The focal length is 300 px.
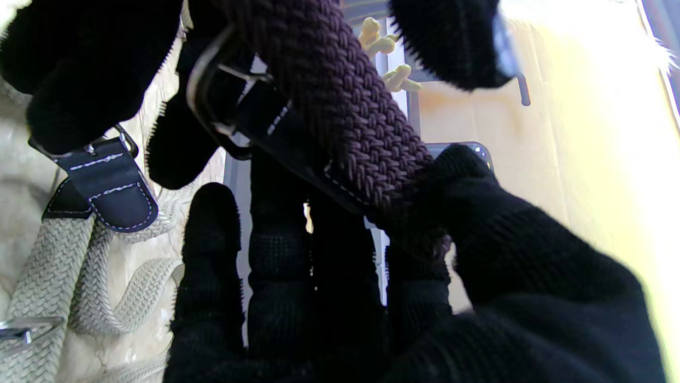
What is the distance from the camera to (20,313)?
16.6 cm

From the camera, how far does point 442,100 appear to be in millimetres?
438

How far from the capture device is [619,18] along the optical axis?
44.9 centimetres

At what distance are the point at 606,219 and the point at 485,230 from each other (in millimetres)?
436

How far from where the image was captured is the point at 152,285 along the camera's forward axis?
26.1 cm

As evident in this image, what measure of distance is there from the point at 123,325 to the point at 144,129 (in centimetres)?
17.8

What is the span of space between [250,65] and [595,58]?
548 millimetres

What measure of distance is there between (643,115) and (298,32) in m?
0.541

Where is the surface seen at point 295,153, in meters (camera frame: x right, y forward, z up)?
(-0.014, 0.091, 0.012)

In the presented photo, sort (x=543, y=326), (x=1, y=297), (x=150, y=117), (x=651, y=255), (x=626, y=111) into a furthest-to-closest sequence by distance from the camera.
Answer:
(x=626, y=111), (x=651, y=255), (x=150, y=117), (x=1, y=297), (x=543, y=326)

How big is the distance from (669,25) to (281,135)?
2.187 ft

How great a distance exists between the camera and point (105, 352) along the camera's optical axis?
0.786ft

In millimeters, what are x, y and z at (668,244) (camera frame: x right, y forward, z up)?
(401, 356, -64)

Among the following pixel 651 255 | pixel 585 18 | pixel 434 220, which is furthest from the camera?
pixel 585 18

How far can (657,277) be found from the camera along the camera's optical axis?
0.349m

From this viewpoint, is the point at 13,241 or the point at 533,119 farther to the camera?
the point at 533,119

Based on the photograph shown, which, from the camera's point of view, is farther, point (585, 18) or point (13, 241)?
point (585, 18)

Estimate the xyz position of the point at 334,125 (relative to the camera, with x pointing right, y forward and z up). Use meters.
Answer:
(-0.002, 0.084, 0.019)

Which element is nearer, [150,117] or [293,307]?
[293,307]

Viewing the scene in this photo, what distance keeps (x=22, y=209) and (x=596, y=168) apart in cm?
57.0

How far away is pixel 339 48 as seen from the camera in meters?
0.077

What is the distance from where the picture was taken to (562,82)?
42.6cm

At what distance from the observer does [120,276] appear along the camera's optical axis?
10.08 inches
